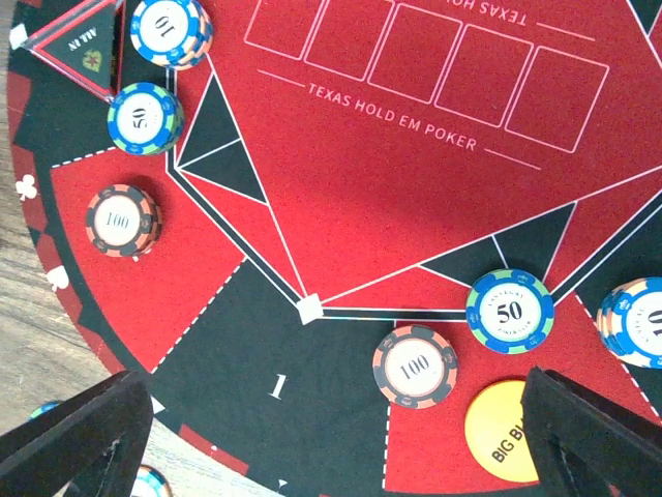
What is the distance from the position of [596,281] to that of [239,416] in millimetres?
197

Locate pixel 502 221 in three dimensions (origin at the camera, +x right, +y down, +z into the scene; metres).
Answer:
(0.087, -0.014, 0.202)

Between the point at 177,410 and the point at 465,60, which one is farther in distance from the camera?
the point at 177,410

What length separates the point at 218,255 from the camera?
0.225 m

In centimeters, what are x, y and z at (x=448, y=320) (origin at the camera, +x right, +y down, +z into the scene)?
(6.1, 3.7, 20.5)

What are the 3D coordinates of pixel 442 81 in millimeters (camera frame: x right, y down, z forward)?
(59, -86, 208)

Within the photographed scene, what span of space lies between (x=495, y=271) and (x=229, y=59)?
18.3cm

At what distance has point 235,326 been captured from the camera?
22.3 centimetres

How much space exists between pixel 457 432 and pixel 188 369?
0.487 feet

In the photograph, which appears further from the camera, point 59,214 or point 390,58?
point 59,214

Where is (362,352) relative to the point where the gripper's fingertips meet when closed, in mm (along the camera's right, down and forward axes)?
(16, 20, 116)

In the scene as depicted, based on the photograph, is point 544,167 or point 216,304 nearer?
point 544,167

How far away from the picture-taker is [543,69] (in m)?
0.200

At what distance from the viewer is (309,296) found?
21.6 cm

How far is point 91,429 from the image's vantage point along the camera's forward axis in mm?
73

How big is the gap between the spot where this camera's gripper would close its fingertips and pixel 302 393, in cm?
13.0

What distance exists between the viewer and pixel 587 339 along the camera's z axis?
19.5 cm

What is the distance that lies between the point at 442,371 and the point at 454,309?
0.032 metres

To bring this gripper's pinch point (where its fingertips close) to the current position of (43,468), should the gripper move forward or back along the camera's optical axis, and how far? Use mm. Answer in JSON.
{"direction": "back", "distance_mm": 33}

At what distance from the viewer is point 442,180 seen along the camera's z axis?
20.7cm

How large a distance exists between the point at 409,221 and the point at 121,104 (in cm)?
17.0

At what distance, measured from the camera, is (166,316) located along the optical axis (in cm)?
22.9

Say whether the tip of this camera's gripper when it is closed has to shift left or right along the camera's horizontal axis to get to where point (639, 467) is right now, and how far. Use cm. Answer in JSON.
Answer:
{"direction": "right", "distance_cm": 4.5}

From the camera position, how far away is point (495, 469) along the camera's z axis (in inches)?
7.72

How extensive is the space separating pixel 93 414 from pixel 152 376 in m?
0.172
